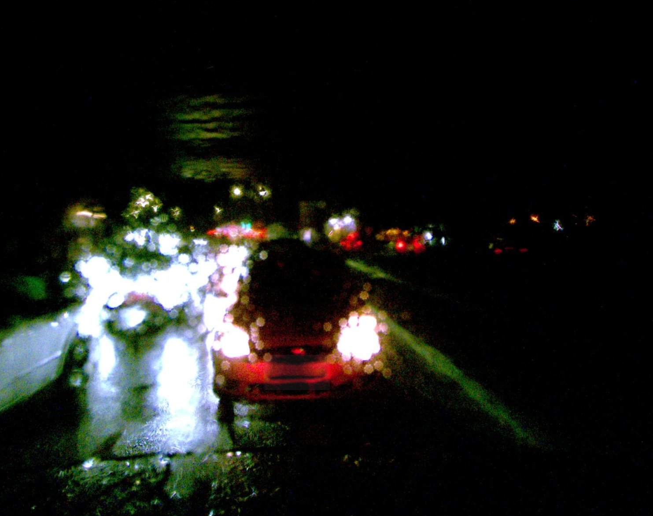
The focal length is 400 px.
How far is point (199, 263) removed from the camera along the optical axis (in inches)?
435

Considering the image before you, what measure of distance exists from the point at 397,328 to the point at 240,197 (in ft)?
246

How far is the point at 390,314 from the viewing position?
810cm

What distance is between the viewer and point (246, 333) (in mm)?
3781

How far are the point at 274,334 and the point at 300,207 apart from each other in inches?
1505

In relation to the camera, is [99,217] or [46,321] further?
[99,217]

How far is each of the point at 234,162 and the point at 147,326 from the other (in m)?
10.6

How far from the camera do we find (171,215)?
73.1m

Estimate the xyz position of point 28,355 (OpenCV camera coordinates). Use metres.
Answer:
(-2.63, 0.86, 3.39)

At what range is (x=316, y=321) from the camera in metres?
4.15

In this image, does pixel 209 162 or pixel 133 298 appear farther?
pixel 209 162

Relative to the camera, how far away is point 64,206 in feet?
66.2

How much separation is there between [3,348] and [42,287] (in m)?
1.14

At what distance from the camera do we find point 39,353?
3535mm

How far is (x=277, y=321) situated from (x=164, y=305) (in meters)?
4.95

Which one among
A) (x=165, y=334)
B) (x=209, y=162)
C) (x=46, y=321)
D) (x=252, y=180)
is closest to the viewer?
(x=46, y=321)

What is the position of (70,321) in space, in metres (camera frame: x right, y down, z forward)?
(-2.75, 0.68, 4.16)

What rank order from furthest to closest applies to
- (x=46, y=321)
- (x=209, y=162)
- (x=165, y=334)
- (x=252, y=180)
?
(x=252, y=180) → (x=209, y=162) → (x=165, y=334) → (x=46, y=321)

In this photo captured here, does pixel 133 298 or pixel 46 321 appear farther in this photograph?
pixel 133 298

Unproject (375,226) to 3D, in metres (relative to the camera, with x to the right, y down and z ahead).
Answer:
(8.99, -5.83, 74.61)

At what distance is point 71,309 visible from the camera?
429 cm

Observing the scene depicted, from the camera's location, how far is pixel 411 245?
30922 millimetres

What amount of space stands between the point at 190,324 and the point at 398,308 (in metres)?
4.40
